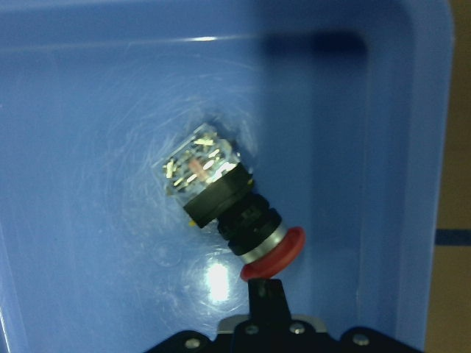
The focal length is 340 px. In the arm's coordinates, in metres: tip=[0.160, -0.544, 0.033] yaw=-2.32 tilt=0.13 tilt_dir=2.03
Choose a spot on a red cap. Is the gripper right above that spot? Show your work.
Red cap: pixel (279, 254)
Spot straight below the gripper: (261, 261)
Gap right in the picture ≈ 0.008 m
Gap up in the picture ≈ 0.018 m
Picture right, in the arm's axes = (cos(yaw), sin(yaw)) = (cos(-2.32), sin(-2.32)) = (-0.681, -0.732)
Picture up, in the arm's axes = (-sin(yaw), cos(yaw)) = (0.732, -0.681)
Move = gap right × picture right + gap up × picture up = 0.008 × (-0.681, -0.732) + 0.018 × (0.732, -0.681) = (0.008, -0.018) m
New position = tip + move = (0.160, -0.544) + (0.008, -0.018) = (0.168, -0.562) m
Length of the move = √(0.008² + (-0.018)²) = 0.01970 m
Lined up (within 0.02 m)? 0.01970 < 0.02, so yes
